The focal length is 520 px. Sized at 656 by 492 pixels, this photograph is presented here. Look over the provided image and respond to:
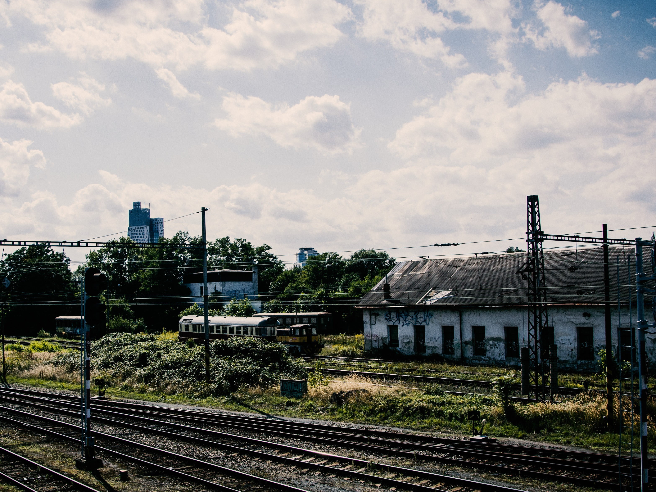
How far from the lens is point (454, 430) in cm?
1667

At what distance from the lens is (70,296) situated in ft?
234

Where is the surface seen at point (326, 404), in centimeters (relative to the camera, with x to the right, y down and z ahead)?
(-11, 632, 2041)

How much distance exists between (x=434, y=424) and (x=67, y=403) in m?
15.3

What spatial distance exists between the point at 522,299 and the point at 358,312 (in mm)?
24537

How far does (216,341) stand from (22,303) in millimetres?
35666

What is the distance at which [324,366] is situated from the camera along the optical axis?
3169 cm

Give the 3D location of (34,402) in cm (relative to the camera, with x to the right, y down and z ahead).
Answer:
(-1308, 702, 2135)

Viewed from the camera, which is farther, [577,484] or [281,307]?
[281,307]

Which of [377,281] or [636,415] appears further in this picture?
[377,281]

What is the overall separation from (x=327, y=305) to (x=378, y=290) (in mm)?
18557

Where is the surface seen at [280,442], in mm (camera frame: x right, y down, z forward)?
(-1403, 5700, 14635)

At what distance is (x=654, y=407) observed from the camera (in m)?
16.6

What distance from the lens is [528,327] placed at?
79.9 ft

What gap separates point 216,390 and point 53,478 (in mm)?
12630

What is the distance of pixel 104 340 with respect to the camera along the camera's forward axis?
3786cm

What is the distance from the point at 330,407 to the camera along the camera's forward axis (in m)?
20.1

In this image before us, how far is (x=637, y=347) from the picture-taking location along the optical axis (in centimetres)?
915

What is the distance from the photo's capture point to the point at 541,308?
965 inches

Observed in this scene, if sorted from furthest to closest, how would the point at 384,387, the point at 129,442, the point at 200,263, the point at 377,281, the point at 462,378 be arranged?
the point at 200,263 > the point at 377,281 > the point at 462,378 > the point at 384,387 > the point at 129,442

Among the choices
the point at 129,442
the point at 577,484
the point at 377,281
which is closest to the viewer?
the point at 577,484

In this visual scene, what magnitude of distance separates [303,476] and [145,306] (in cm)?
5973

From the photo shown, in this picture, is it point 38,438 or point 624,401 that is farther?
point 624,401
